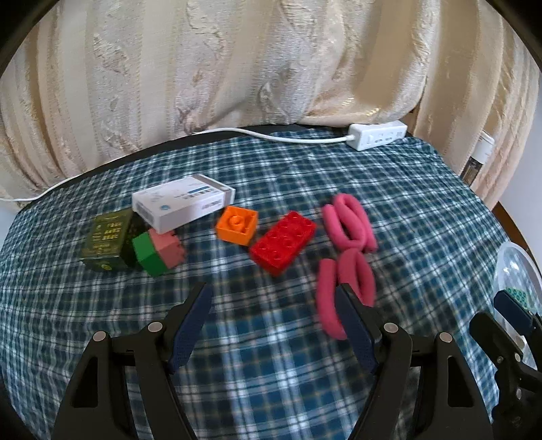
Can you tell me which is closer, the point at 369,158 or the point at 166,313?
the point at 166,313

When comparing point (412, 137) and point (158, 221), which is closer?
point (158, 221)

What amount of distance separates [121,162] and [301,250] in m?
0.391

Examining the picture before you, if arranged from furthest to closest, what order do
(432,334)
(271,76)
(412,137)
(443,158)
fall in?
1. (443,158)
2. (412,137)
3. (271,76)
4. (432,334)

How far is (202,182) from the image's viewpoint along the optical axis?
23.2 centimetres

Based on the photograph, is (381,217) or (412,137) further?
(412,137)

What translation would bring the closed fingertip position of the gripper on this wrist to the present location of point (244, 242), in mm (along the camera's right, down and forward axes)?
(-26, -23, 66)

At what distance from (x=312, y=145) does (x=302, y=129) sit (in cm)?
6.2

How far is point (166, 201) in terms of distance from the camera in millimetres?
181

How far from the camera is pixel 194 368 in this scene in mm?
129

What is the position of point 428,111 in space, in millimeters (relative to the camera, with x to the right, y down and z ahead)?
(435, -328, 388)

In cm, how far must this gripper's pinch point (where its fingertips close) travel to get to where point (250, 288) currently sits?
5.3

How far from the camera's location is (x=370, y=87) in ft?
0.987

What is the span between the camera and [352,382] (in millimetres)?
122

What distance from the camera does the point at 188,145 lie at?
0.348 m

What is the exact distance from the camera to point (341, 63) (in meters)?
0.299

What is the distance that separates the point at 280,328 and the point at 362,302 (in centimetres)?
7.1

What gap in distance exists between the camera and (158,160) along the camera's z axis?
1.045 ft

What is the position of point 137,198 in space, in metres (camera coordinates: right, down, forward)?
(-0.135, -0.031, 0.177)

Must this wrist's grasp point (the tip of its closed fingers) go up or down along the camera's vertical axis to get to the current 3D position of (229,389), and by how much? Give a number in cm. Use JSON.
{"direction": "down", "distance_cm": 8.5}

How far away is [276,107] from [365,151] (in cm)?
18.1

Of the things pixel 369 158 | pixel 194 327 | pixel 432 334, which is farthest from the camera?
pixel 369 158

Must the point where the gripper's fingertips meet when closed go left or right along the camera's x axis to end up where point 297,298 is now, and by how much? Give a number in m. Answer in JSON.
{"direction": "right", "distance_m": 0.022}

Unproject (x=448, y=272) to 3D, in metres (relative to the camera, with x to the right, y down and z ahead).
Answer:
(0.210, 0.052, 0.178)

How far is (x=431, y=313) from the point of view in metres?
0.152

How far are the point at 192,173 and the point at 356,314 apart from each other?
277 millimetres

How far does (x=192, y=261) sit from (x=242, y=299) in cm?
6.4
